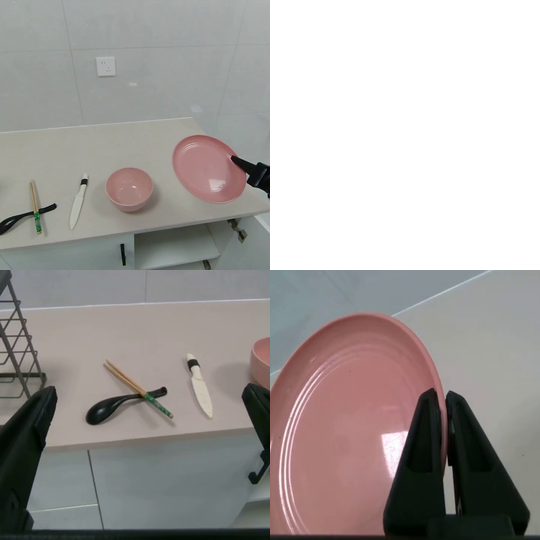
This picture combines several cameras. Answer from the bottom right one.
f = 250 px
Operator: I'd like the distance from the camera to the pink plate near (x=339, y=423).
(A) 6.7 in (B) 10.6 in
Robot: A
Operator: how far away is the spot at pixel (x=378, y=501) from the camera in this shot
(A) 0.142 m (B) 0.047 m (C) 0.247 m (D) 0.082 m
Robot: A
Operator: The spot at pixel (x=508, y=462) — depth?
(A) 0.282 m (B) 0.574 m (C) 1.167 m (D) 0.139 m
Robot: A
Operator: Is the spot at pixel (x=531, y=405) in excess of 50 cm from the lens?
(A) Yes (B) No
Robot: B
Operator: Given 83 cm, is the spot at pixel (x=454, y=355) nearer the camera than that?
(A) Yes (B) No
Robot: A
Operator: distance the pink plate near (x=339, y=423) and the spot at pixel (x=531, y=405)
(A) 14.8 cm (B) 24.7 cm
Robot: B
